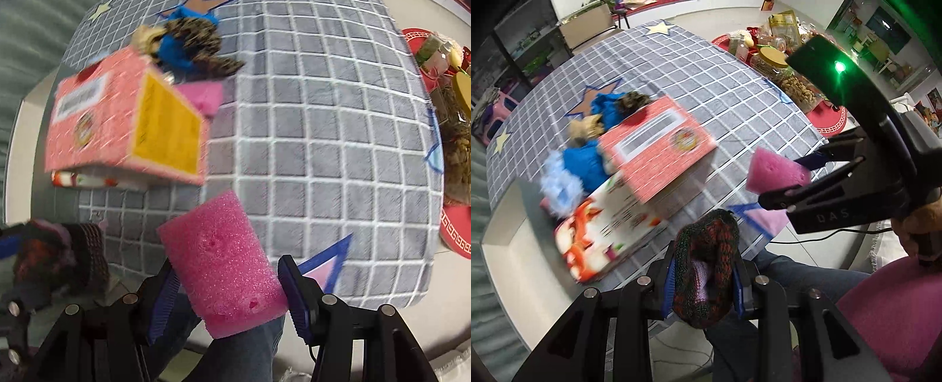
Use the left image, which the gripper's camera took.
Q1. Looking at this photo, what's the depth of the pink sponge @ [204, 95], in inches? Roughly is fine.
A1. 8 in

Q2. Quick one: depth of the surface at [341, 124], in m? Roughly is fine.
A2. 0.20 m

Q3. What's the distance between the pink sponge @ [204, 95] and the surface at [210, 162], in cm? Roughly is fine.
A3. 7 cm

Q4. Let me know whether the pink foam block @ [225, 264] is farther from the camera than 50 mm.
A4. Yes

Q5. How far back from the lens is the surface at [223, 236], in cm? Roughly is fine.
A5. 9 cm

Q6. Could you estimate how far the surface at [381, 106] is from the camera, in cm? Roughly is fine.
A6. 19 cm

